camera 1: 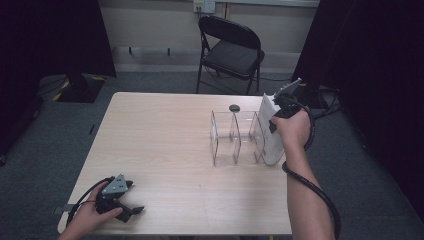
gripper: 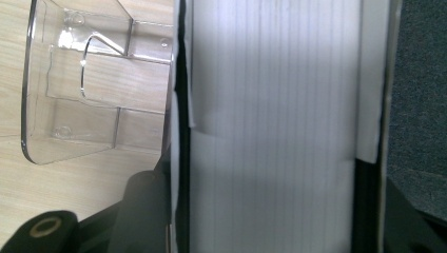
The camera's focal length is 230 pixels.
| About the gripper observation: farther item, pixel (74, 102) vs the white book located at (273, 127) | pixel (74, 102) |
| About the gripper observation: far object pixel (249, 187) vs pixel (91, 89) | pixel (91, 89) |
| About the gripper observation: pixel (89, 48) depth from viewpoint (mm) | 249 |
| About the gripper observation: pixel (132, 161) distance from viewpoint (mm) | 255 |
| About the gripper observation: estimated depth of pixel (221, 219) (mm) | 65 |
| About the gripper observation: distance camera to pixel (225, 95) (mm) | 63 |
